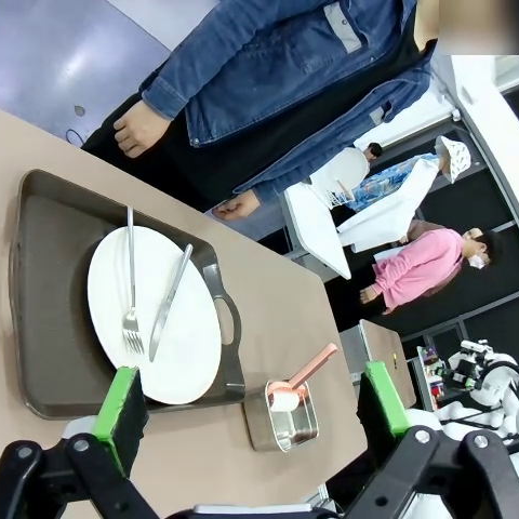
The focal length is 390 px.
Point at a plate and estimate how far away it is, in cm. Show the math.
Position in the image: (194, 356)
Endpoints: (119, 228), (188, 402)
Apparent size = √((188 - 119)² + (402 - 228)²) = 187 px
Actual size ≈ 25.1 cm
Distance from the camera = focal length · actual size / apparent size = 390 · 25.1 / 187 = 52.3 cm
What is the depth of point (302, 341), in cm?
96.8
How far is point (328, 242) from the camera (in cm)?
168.3
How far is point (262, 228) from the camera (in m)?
3.223
